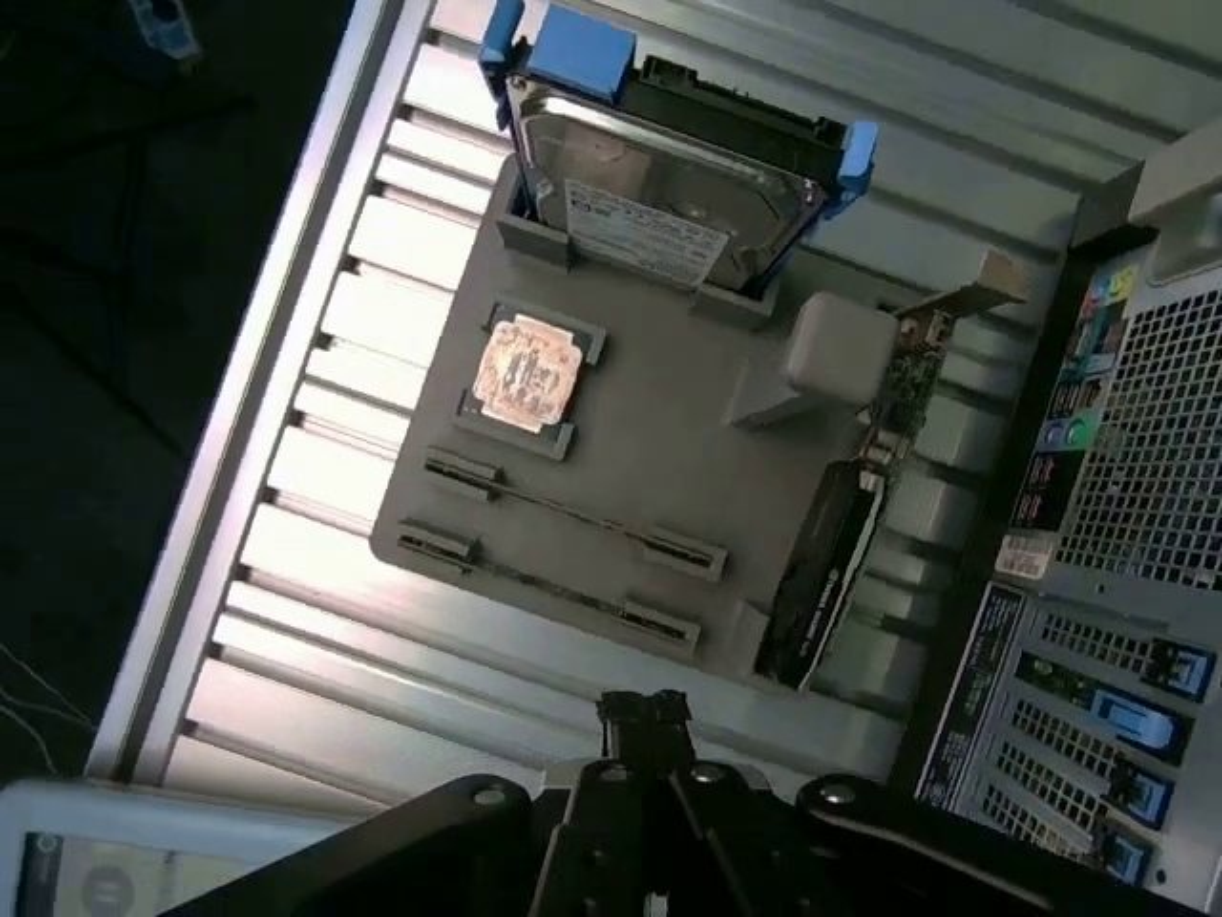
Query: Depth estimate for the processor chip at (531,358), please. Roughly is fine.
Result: Approximately 14 inches.
